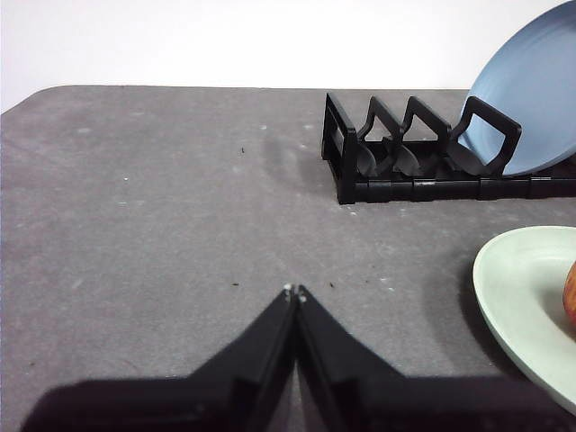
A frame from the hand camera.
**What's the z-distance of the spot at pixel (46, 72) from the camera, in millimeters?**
Around 708 mm.

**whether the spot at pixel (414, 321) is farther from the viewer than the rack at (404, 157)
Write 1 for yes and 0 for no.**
0

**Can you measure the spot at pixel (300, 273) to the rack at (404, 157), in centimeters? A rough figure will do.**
I get 21 cm.

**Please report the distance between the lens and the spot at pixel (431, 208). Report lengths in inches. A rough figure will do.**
It's roughly 16 in from the lens.

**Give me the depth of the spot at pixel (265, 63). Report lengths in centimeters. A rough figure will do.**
73 cm.

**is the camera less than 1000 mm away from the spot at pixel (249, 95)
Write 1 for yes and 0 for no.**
1

